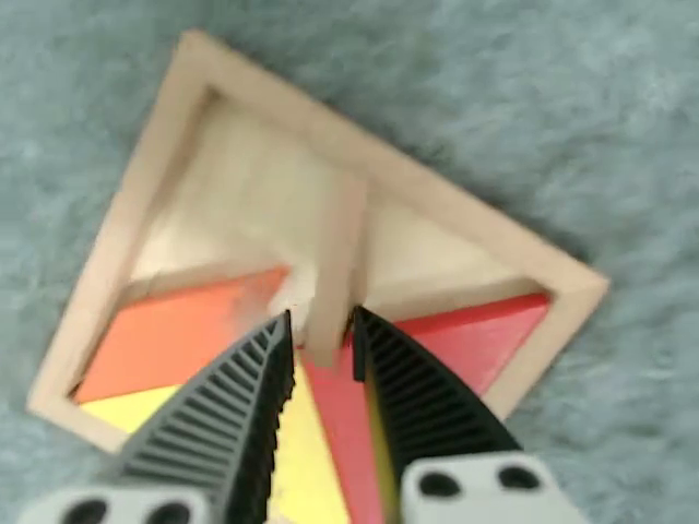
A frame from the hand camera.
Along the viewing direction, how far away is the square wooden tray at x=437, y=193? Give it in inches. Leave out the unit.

5.0

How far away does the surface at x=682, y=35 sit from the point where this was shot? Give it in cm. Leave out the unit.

11.9

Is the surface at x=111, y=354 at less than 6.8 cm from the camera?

No

